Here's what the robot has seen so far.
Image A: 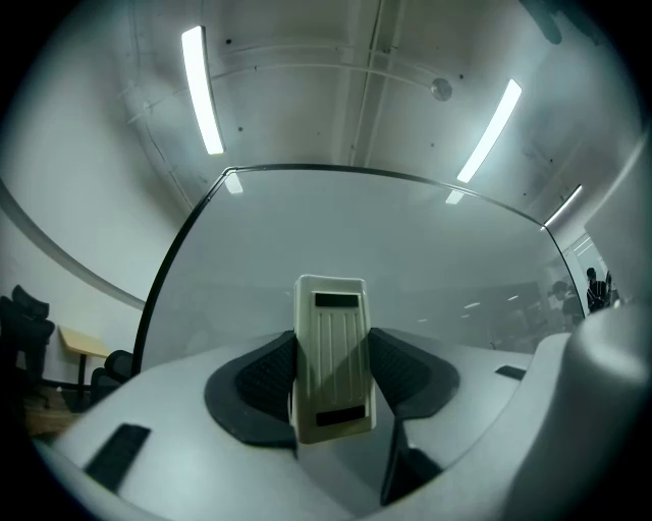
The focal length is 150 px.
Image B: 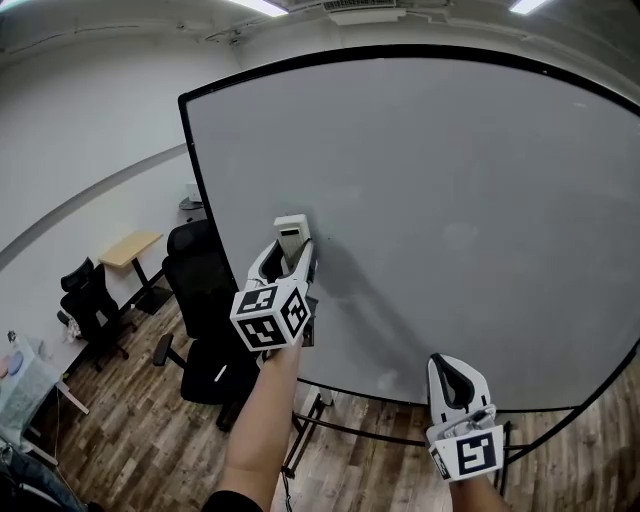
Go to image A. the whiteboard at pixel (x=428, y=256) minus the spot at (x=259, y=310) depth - 45 mm
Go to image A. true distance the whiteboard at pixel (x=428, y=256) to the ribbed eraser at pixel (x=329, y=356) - 194 mm
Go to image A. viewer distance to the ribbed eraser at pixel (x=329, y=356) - 88 mm
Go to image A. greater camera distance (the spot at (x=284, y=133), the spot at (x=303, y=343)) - The spot at (x=284, y=133)
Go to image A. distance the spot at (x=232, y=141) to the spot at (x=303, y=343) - 2563 mm
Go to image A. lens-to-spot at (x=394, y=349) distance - 65 mm
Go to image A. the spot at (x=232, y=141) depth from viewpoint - 1597 mm
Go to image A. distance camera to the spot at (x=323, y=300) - 101 mm
